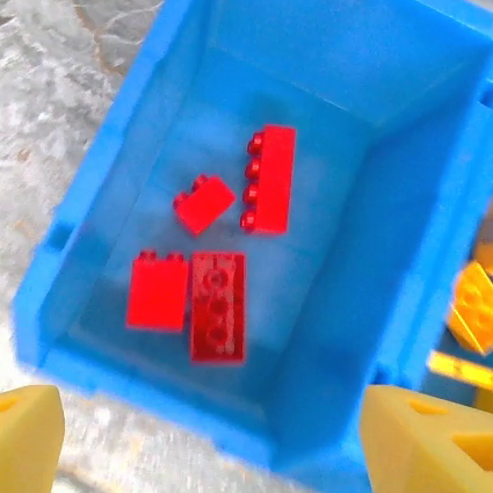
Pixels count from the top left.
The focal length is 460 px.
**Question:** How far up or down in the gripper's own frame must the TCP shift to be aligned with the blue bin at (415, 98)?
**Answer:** 3.4 cm up.

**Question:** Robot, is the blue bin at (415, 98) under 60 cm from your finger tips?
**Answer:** Yes.

